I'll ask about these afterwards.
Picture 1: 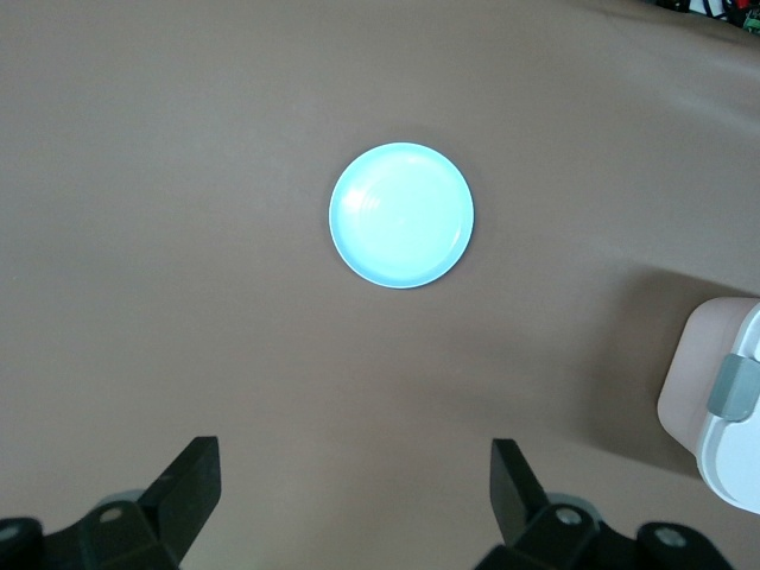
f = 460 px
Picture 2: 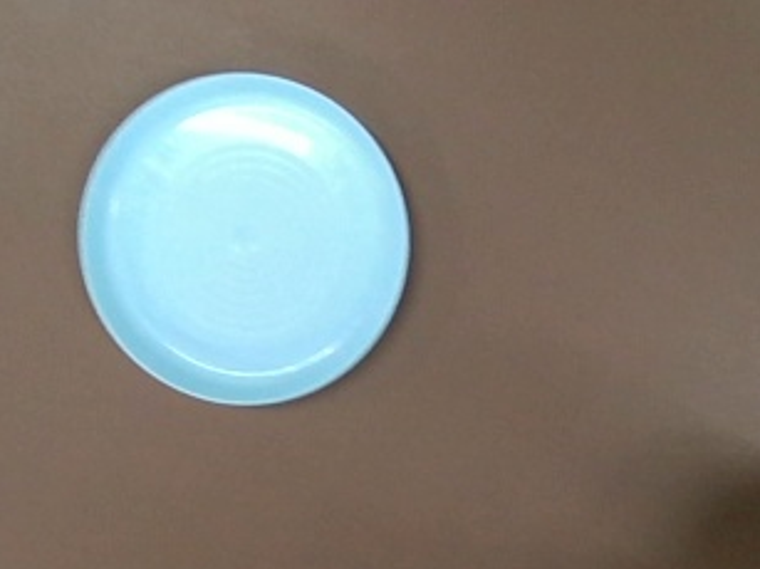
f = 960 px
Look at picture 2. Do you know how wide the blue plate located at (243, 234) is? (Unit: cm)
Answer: Somewhere near 18.9 cm.
